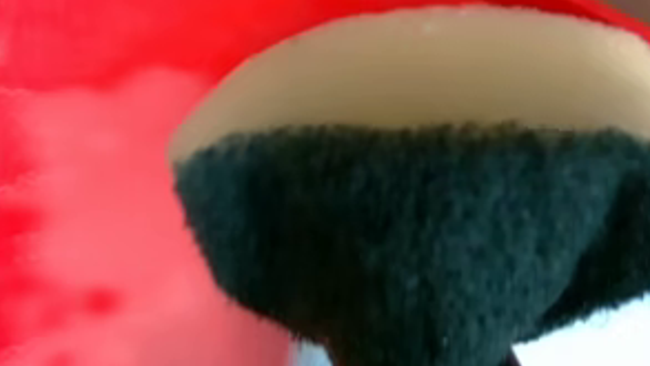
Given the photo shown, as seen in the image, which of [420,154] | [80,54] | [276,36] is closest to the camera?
[420,154]

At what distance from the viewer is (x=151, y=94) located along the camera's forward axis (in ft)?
0.746

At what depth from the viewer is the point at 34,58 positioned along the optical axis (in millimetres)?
212

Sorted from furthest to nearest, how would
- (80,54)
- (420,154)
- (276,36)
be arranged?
(276,36)
(80,54)
(420,154)

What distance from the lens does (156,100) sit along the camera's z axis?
22.8cm

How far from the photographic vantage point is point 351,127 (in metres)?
0.063

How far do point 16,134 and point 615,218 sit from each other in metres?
0.186

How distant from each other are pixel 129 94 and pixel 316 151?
173mm

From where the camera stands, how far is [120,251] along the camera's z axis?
23.1cm

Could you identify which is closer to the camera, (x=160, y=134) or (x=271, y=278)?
(x=271, y=278)

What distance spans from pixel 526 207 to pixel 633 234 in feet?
0.041

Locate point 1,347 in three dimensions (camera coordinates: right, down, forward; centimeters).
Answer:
(-8.8, 4.4, 22.0)

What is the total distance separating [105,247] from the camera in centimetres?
22.9

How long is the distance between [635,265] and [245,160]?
0.038m

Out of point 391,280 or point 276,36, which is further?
point 276,36

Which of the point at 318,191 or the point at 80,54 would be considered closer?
the point at 318,191

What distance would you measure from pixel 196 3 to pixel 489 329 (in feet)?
0.610

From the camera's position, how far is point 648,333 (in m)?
0.342

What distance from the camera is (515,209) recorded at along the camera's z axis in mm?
62

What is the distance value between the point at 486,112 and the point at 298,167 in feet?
0.056

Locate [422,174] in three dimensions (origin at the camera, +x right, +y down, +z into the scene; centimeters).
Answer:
(0.8, -0.1, 6.1)

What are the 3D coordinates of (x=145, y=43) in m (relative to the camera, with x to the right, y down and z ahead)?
(-0.054, -0.043, 0.225)

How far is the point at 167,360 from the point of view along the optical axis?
24.2cm
